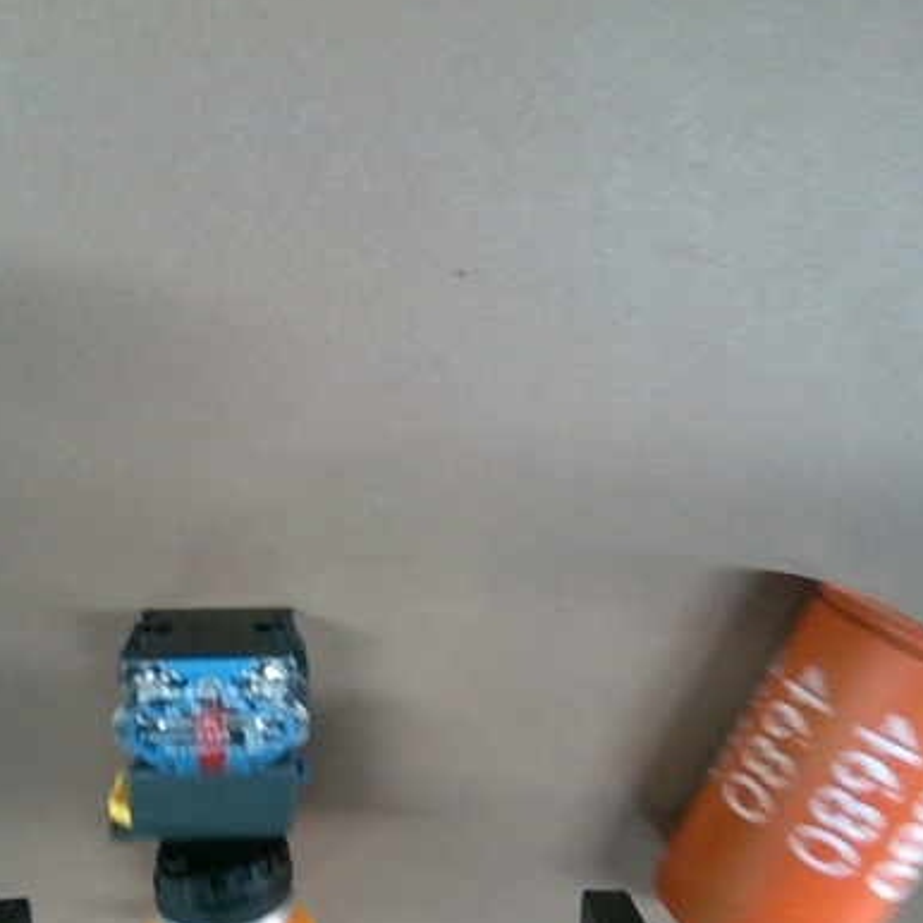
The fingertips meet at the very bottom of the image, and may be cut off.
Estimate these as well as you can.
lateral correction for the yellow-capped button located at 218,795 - left
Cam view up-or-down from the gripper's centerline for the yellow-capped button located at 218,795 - up
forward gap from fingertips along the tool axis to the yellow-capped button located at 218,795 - 0.019m
